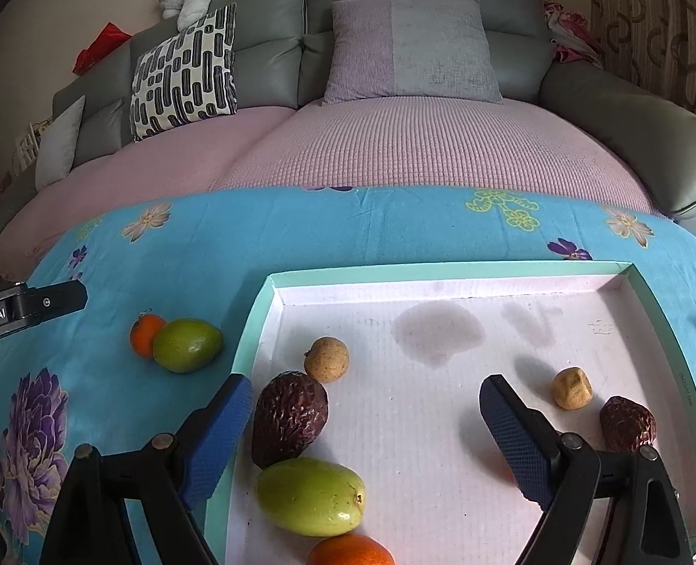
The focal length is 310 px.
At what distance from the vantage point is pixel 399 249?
251mm

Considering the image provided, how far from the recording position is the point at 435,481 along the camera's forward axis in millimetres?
129

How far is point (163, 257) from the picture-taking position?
0.949 feet

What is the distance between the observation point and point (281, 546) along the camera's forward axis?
112 mm

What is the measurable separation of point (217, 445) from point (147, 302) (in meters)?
0.23

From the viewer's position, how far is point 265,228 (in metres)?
0.29

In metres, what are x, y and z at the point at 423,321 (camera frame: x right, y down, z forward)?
(0.050, 0.026, 0.200)

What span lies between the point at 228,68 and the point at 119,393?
87.6 cm

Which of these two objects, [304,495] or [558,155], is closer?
[304,495]

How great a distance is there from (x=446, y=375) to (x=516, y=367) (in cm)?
4.6

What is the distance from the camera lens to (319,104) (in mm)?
677

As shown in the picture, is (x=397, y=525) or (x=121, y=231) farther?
(x=121, y=231)

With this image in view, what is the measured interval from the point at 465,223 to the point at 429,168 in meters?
0.14

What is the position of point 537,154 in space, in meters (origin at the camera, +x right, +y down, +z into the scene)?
(0.274, -0.192, 0.361)

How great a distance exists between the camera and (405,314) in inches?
8.11

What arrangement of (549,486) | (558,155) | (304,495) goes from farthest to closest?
1. (558,155)
2. (304,495)
3. (549,486)

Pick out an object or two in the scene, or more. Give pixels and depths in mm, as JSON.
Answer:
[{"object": "tray", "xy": [255, 330], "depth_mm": 186}, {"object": "tablecloth", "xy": [366, 235], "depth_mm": 270}]
